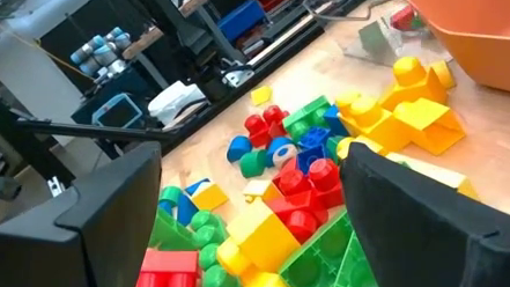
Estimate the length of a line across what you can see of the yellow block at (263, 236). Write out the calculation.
Actual size ~ 3.8 cm
Edge pixels: (245, 255), (280, 220)
Size in the image = sqrt((280 - 245)**2 + (255 - 220)**2) = 49 px
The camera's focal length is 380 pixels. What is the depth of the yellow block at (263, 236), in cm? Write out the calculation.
Depth = focal length * actual size / size in the image = 380 * 3.8 / 49 = 29.5 cm
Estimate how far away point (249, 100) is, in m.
0.730
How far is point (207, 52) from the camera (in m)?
0.740
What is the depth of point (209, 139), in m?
0.691
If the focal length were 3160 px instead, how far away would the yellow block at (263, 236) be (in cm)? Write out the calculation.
Depth = focal length * actual size / size in the image = 3160 * 3.8 / 49 = 245.1 cm
